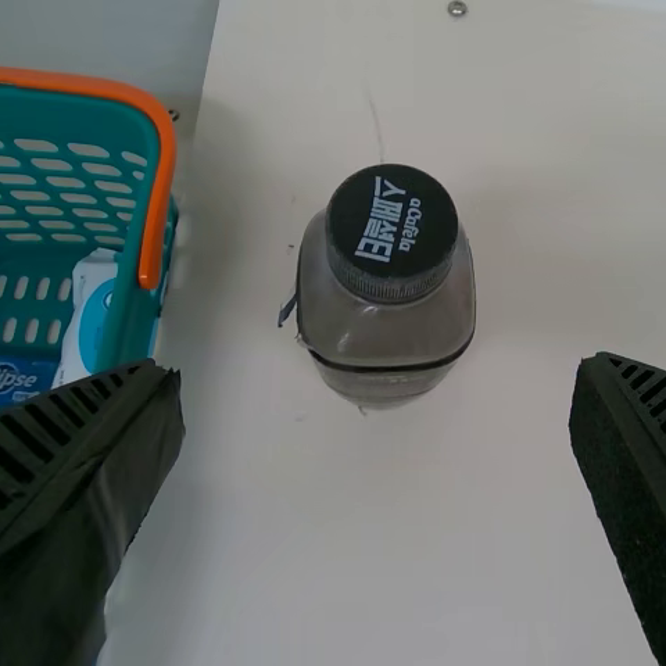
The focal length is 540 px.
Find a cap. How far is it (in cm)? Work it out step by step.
Location: (393, 225)
Edge pixels: (392, 165), (392, 303)
Apparent span = 303 − 165 = 138 px
Physical span ≈ 4.1 cm
Depth = focal length × physical span ÷ apparent span = 540 × 4.1 ÷ 138 = 16.0 cm
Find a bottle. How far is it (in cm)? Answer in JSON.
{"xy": [383, 271], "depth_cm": 15.3}
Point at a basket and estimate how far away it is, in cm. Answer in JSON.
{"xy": [72, 153], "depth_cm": 34.7}
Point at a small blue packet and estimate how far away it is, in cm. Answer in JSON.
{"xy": [2, 380], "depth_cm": 40.8}
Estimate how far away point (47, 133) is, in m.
0.331
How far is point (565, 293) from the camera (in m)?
0.339
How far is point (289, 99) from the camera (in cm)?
36.6
